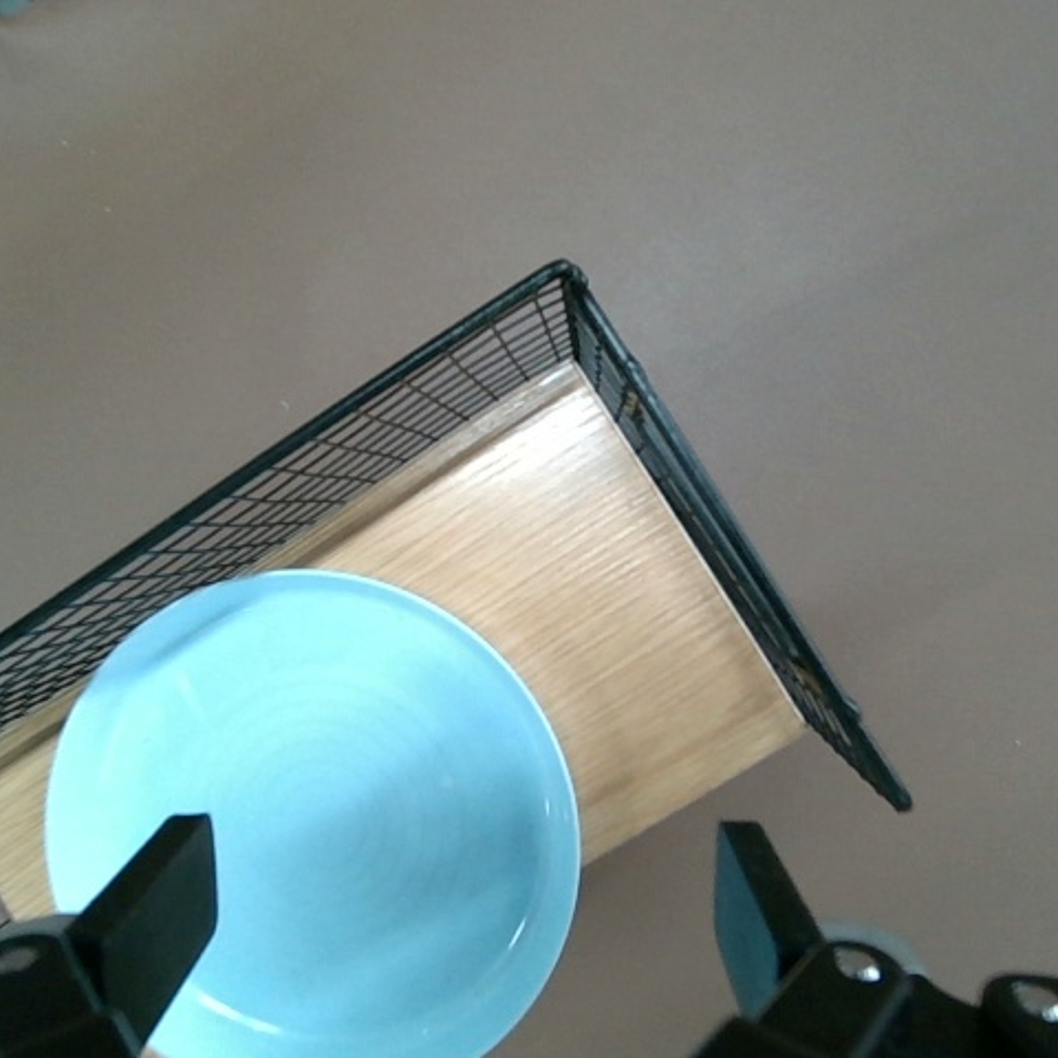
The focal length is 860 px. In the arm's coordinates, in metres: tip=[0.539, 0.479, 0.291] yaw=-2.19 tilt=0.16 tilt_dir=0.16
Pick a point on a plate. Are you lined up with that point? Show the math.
Plate: at (371, 759)
Going straight down, the gripper lands at: (534, 713)
Gap right in the image ≈ -0.056 m
Gap up in the image ≈ -0.018 m
Image right, in the arm's axes = (cos(yaw), sin(yaw)) = (cos(-2.19), sin(-2.19)) = (-0.580, -0.814)
Image up, in the arm's axes = (-sin(yaw), cos(yaw)) = (0.814, -0.580)
Move = gap right × image right + gap up × image up = -0.056 × (-0.580, -0.814) + (-0.018) × (0.814, -0.580) = (0.018, 0.056) m
Target = tip + move = (0.539, 0.479) + (0.018, 0.056) = (0.557, 0.535) m
Length of the move = √(0.018² + 0.056²) = 0.059 m
Lined up (within 0.02 m)? 0.059 ≥ 0.02, so no
